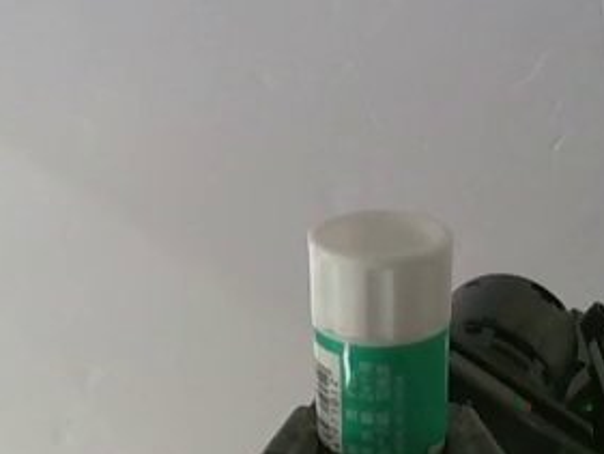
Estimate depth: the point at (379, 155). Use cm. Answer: 70.1 centimetres
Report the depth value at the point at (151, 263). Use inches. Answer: 29.9 inches
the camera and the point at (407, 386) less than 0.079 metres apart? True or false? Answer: False
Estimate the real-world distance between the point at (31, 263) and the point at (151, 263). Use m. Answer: 0.112 metres
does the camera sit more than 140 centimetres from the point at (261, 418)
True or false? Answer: False
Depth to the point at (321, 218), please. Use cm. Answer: 72.0 centimetres
